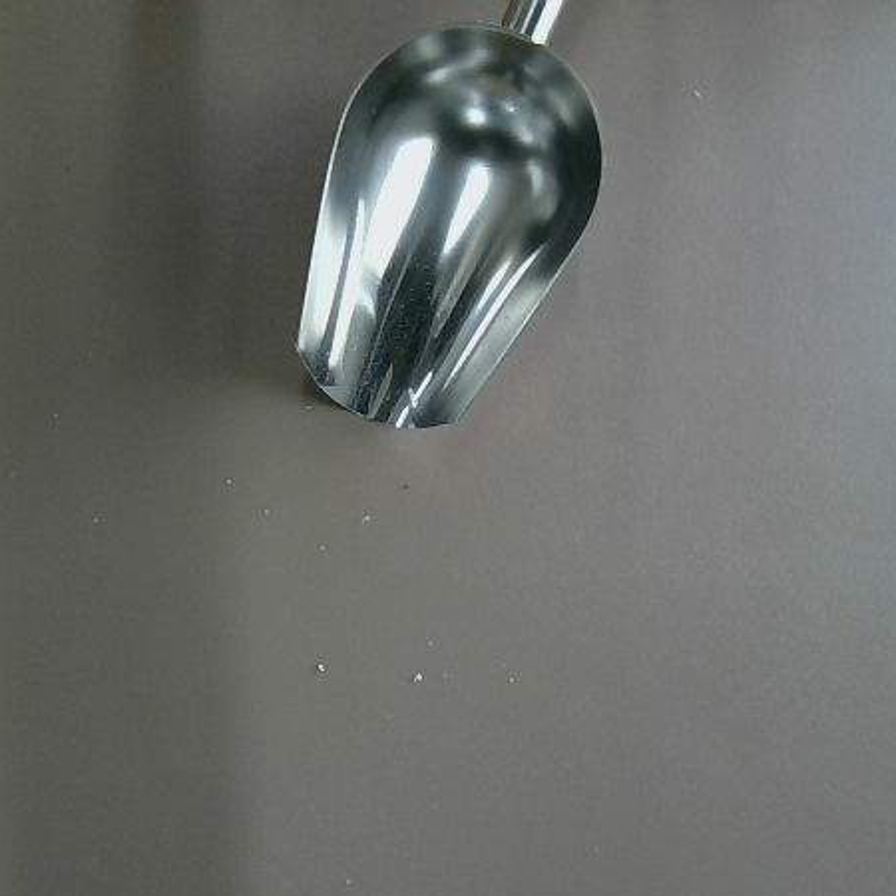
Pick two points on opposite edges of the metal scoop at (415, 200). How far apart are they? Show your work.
Real size ≈ 9.6 cm
Endpoints: (326, 180), (580, 237)
Apparent size = √((580 − 326)² + (237 − 180)²) = 260 px
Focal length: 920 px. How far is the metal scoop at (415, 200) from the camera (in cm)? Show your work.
Distance from the camera = focal length × real size ÷ apparent size = 920 × 9.6 ÷ 260 = 34.0 cm
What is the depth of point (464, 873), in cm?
37.6
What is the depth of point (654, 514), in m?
0.379
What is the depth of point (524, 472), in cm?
37.5
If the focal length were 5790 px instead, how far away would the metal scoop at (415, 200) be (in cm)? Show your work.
Distance from the camera = focal length × real size ÷ apparent size = 5790 × 9.6 ÷ 260 = 213.8 cm
